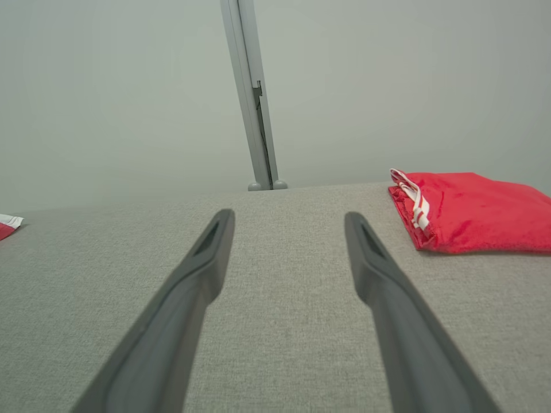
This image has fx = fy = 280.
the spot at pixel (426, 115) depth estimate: 62.5 centimeters
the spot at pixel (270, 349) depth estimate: 22.1 centimeters
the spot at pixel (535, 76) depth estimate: 54.5 centimeters
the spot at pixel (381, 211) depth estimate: 36.2 centimeters
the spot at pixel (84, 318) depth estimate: 27.5 centimeters
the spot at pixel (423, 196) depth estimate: 34.0 centimeters
